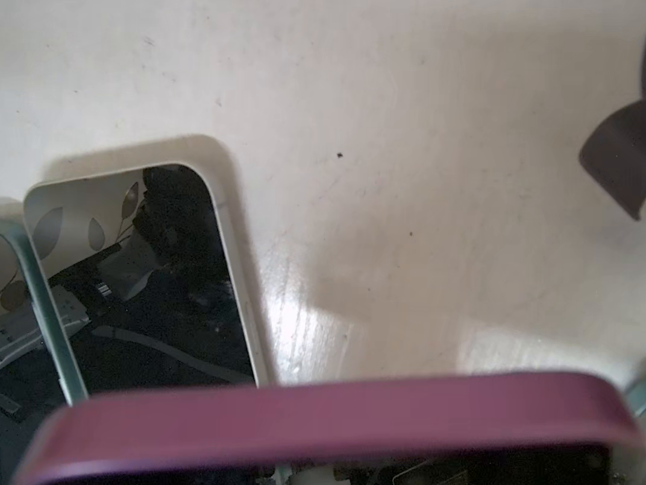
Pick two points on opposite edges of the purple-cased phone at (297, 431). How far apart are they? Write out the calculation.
Actual size: about 6.3 cm
Edge pixels: (26, 453), (625, 405)
Size in the image = sqrt((625 - 26)^2 + (453 - 405)^2) = 601 px
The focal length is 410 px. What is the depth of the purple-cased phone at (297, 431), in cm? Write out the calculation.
Depth = focal length * actual size / size in the image = 410 * 6.3 / 601 = 4.3 cm
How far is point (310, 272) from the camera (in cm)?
13.6
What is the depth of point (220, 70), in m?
0.123
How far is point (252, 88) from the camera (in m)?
0.123
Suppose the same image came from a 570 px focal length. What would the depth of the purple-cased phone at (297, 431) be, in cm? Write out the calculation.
Depth = focal length * actual size / size in the image = 570 * 6.3 / 601 = 6.0 cm
